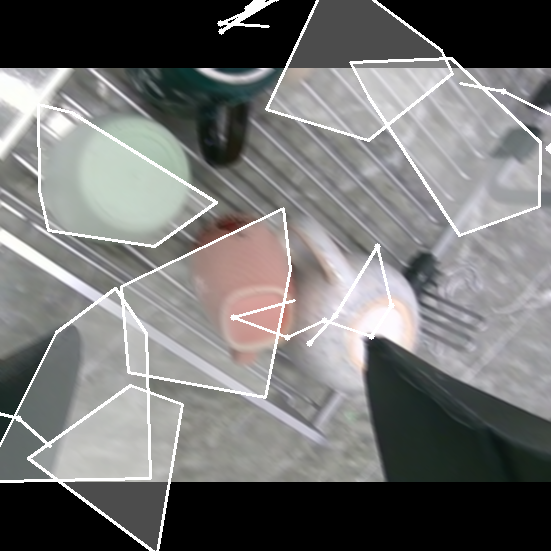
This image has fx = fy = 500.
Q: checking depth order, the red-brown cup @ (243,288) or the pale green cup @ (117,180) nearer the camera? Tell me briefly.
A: The pale green cup, I think.
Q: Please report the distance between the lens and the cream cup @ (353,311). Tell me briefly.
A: Looks like 31.9 cm.
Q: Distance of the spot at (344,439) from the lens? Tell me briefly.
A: 50.1 cm, roughly.
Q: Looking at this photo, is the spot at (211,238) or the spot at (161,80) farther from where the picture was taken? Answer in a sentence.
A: I think the spot at (211,238).
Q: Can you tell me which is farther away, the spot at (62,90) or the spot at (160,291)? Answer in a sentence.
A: That would be the spot at (160,291).
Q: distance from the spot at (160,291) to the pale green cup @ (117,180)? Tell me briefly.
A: Around 18.4 cm, point to point.
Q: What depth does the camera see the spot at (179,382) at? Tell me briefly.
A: Approximately 41.8 cm.
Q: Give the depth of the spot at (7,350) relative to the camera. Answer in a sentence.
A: Its depth is about 35.6 cm.
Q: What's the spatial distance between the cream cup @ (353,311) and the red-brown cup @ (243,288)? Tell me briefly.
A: approx 7.7 cm
